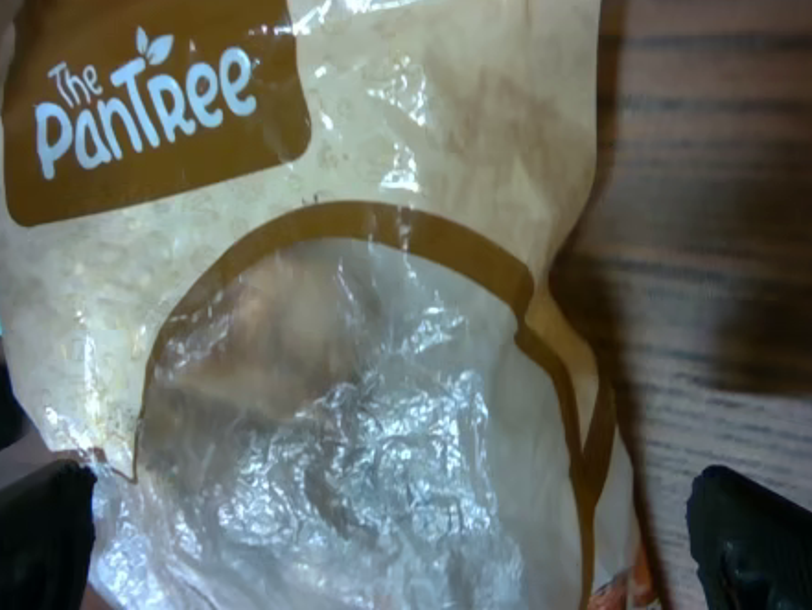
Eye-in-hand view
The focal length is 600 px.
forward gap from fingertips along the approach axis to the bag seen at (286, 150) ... 1.7 cm
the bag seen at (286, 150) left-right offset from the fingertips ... left 1.8 cm
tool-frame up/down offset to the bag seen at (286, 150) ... up 5.1 cm
